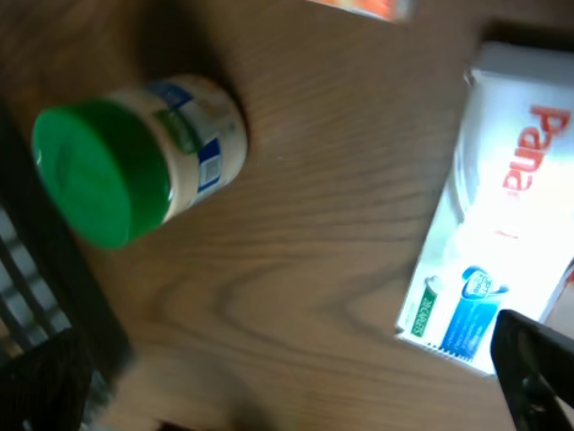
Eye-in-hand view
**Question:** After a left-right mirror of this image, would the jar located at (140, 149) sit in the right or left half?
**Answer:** Right.

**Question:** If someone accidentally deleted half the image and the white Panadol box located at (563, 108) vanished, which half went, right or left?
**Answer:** Right.

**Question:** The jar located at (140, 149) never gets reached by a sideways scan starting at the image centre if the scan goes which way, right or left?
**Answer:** Right.

